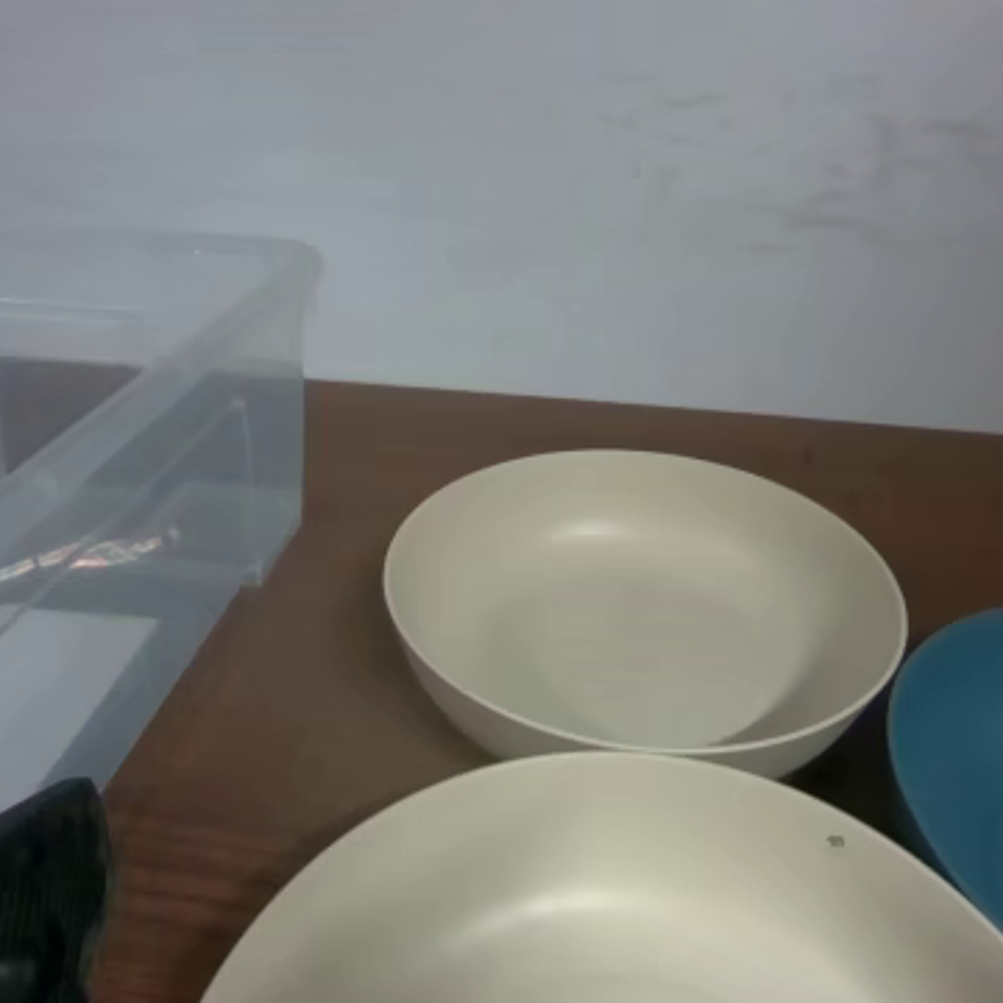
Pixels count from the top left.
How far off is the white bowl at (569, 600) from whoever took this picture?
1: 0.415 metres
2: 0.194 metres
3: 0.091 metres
1: 0.415 metres
